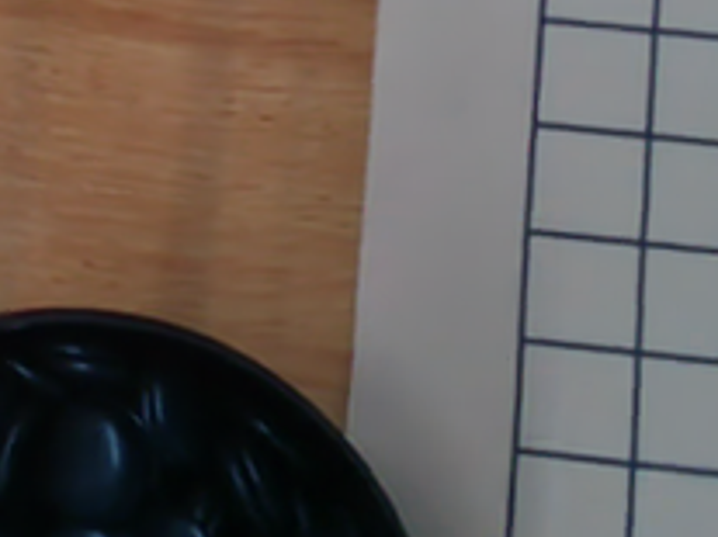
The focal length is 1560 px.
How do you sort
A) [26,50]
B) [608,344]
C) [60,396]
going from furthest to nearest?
[608,344] > [26,50] > [60,396]

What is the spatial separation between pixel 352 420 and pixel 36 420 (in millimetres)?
73

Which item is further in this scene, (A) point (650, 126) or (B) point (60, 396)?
(A) point (650, 126)

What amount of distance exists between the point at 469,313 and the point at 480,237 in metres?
0.016

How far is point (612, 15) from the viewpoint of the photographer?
34.4 centimetres

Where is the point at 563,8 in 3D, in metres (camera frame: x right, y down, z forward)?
(0.043, -0.055, 0.342)

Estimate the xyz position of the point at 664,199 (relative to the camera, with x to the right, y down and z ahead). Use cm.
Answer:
(6.2, -1.5, 34.3)

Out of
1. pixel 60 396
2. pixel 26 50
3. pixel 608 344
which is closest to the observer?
pixel 60 396

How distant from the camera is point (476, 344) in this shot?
0.332 meters

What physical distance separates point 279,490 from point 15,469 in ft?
0.157

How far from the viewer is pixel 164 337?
274 mm

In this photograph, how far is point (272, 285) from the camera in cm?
32.4

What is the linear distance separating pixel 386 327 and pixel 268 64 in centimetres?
6.0

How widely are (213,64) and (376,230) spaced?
48 millimetres

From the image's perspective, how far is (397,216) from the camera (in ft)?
1.086

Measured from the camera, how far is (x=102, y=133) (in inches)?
12.58

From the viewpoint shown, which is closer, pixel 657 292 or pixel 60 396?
pixel 60 396

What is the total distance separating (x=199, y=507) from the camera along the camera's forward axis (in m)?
0.284

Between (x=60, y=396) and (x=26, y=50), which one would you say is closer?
(x=60, y=396)

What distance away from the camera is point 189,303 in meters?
0.321

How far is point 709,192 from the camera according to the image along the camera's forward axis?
0.345 metres

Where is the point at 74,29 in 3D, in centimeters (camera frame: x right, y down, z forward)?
(-5.8, -5.0, 32.0)
